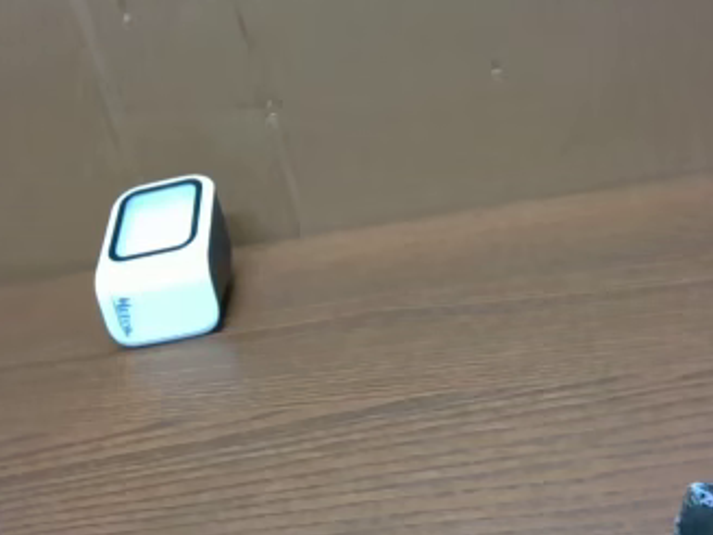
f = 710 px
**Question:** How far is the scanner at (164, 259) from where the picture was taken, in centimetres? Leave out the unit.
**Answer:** 52.1

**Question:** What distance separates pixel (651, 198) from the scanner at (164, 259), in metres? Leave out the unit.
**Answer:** 0.389

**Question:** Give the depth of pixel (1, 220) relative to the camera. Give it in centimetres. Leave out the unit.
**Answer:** 70.8

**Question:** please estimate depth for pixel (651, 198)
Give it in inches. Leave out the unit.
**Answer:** 22.8

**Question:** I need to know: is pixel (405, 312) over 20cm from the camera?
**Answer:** yep

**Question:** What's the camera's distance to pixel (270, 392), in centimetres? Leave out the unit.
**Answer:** 45.1

